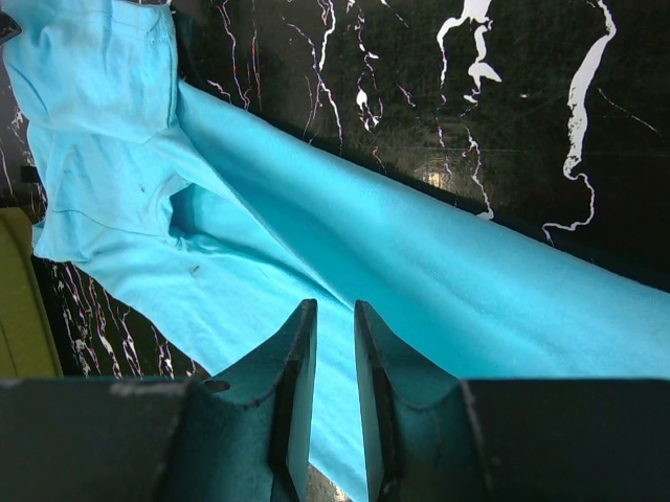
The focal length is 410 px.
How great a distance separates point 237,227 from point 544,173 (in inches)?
7.23

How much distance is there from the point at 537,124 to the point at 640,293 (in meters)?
0.073

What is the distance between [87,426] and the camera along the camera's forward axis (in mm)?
32

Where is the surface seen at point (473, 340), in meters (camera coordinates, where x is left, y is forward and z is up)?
(-0.063, 0.192, -0.040)

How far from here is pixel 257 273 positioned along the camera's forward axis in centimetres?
26.7

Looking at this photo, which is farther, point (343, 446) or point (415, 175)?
point (343, 446)

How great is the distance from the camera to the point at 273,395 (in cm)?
6.5

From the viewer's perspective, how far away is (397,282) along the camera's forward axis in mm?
208

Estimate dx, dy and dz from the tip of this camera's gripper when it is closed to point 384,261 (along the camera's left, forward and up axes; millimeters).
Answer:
(-25, 59, 16)

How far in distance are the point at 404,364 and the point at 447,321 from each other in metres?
0.118

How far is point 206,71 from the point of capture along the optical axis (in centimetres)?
25.0

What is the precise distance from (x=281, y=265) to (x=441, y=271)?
0.336 ft

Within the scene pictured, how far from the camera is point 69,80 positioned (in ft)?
0.990

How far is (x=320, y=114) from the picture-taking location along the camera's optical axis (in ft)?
0.693

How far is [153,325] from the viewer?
0.380 meters

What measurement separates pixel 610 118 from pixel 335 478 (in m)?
0.251

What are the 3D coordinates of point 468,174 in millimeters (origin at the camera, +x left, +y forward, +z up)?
(-56, 176, 35)

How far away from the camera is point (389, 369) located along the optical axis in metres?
0.084

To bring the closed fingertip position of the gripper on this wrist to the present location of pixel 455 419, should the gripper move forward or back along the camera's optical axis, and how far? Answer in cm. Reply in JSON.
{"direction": "back", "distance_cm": 11.6}

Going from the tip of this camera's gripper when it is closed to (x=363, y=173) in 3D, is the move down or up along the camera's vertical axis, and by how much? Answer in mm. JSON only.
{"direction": "up", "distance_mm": 60}

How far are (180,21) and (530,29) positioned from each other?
0.682 ft

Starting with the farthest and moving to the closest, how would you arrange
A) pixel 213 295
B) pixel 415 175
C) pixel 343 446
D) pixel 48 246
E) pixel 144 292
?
pixel 48 246 → pixel 144 292 → pixel 213 295 → pixel 343 446 → pixel 415 175

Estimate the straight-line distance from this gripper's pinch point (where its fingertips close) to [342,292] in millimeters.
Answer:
69

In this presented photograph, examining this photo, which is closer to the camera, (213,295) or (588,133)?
(588,133)

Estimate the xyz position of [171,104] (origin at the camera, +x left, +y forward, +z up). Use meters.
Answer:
(0.106, 0.258, 0.096)

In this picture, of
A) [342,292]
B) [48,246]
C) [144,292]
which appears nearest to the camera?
[342,292]

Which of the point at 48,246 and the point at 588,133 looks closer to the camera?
the point at 588,133
